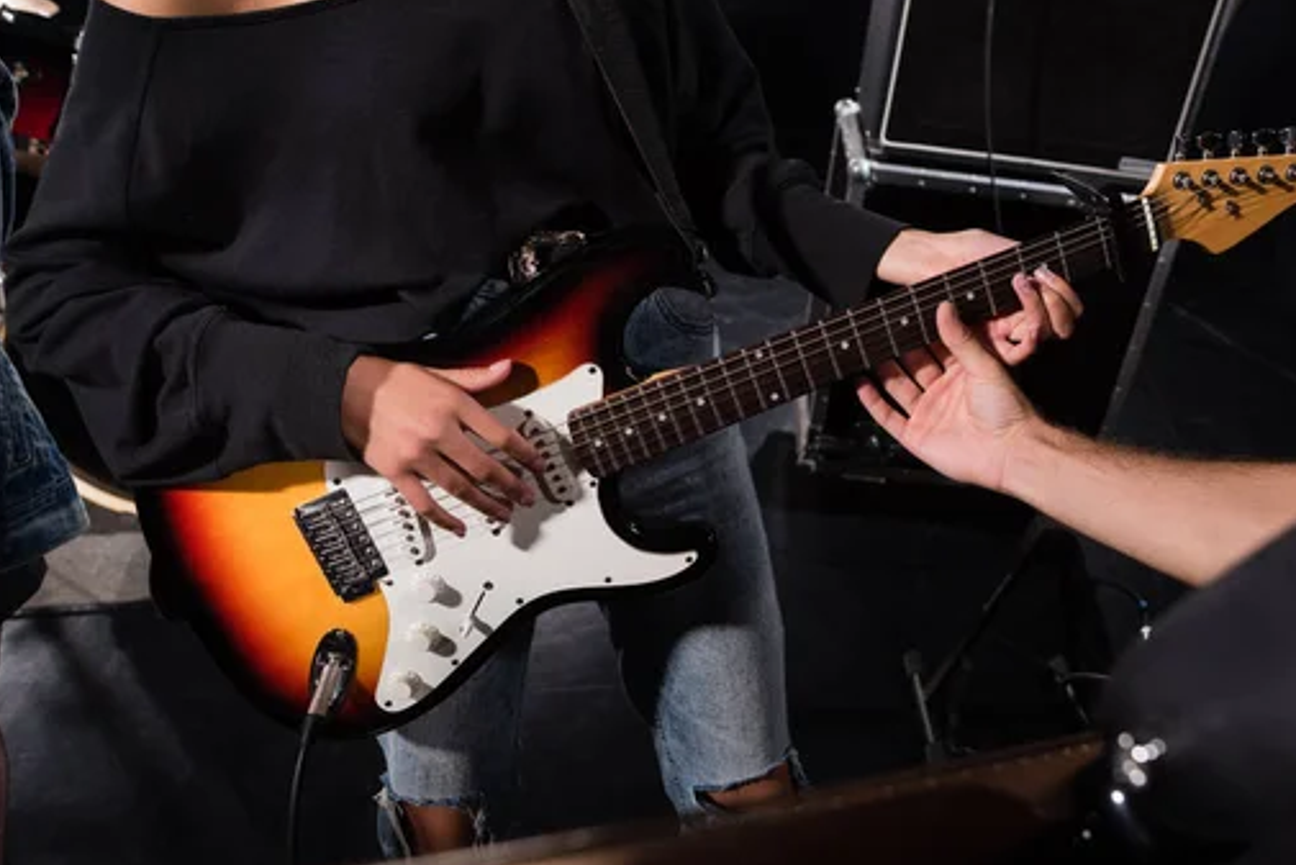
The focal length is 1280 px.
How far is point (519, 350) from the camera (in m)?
0.966
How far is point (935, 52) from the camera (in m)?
1.451
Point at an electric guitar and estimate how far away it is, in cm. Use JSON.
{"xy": [591, 424], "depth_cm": 96.7}
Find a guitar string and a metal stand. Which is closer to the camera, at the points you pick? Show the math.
Guitar string: pixel (817, 345), depth ≈ 98.6 cm
Metal stand: pixel (961, 660), depth ≈ 152.7 cm
Compare the depths: 98.6 < 152.7
Answer: guitar string
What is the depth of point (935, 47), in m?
1.446
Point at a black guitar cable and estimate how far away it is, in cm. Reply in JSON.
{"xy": [311, 719], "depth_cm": 94.3}
